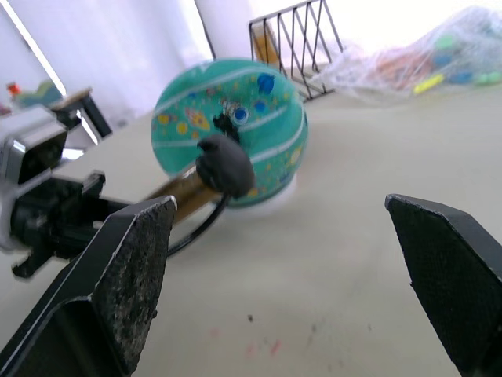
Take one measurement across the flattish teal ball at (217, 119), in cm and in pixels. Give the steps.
Physical size ≈ 17.8 cm
Endpoints: (163, 91), (299, 161)
Size in pixels = √((299 − 163)² + (161 − 91)²) = 153 px
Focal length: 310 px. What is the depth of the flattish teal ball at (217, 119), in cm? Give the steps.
Distance = focal length × physical size / size in pixels = 310 × 17.8 / 153 = 36.1 cm
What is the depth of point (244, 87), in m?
0.333
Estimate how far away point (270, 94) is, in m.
0.322
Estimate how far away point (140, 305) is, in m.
0.073
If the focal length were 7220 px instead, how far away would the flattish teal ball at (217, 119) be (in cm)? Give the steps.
Distance = focal length × physical size / size in pixels = 7220 × 17.8 / 153 = 840.0 cm
